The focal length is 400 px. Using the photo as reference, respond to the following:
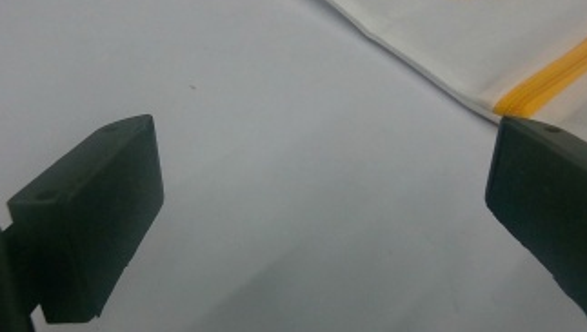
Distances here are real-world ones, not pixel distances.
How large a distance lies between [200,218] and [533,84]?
14.9cm

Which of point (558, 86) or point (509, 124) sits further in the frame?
point (558, 86)

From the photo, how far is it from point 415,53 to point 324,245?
0.106 m

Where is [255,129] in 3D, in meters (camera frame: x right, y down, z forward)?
(-0.016, -0.015, 0.164)

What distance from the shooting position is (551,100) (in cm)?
16.2

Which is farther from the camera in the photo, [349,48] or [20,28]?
[20,28]

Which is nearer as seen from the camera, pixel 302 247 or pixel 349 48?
pixel 302 247

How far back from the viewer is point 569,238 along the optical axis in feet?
0.247

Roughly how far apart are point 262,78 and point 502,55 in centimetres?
11.2

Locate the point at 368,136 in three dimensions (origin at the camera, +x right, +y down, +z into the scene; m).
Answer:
(0.030, -0.012, 0.159)

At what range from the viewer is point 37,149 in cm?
16.5

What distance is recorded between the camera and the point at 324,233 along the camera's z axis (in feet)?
0.445

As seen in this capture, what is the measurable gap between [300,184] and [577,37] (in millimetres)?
154

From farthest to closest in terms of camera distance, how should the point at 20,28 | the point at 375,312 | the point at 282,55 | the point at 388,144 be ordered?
the point at 20,28, the point at 282,55, the point at 388,144, the point at 375,312

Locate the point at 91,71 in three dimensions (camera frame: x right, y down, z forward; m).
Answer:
(-0.099, -0.047, 0.193)

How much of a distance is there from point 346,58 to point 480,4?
82mm

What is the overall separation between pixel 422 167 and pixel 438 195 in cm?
1.3

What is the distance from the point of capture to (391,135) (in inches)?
6.25

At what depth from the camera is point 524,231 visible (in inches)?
3.43

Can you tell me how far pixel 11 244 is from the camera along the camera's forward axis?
0.065 metres

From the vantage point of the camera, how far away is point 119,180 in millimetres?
80

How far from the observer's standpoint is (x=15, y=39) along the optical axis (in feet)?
0.698

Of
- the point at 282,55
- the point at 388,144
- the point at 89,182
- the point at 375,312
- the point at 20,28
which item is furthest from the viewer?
the point at 20,28
